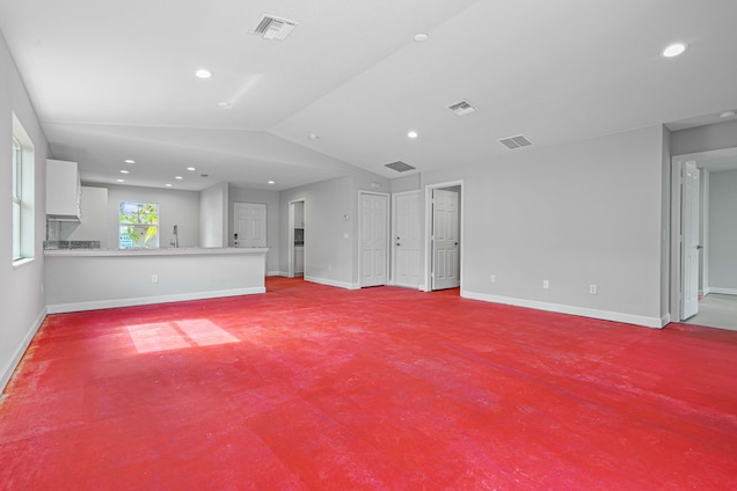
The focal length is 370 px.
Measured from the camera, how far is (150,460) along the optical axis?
69.9 inches

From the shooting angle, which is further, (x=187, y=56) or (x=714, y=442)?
(x=187, y=56)

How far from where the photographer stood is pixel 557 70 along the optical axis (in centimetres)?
368

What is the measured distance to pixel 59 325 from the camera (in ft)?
14.6

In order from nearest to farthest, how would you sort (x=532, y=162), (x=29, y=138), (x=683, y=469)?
(x=683, y=469), (x=29, y=138), (x=532, y=162)

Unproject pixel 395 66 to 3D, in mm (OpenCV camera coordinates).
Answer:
(289, -1892, 3940)

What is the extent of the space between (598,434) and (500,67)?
10.9ft

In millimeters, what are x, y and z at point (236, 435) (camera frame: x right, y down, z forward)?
(-704, 1021, 2000)

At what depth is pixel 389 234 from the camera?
8.27 meters

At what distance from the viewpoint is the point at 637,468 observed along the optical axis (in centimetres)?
173

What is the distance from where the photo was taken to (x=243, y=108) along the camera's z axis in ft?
16.2

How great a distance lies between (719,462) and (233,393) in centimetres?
271

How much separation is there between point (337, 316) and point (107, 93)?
3.63 meters

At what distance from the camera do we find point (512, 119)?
4852mm

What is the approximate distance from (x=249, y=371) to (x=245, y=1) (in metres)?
2.71

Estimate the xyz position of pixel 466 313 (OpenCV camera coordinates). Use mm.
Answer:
(1386, 958, 5274)

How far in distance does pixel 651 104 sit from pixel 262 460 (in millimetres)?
4958

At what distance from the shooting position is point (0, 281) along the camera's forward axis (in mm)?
2622

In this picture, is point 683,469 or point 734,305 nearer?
point 683,469

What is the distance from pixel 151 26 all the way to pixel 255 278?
16.3 feet

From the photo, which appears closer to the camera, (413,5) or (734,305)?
(413,5)

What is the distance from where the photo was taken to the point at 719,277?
23.3 ft

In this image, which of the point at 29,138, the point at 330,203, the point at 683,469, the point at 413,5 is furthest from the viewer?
the point at 330,203
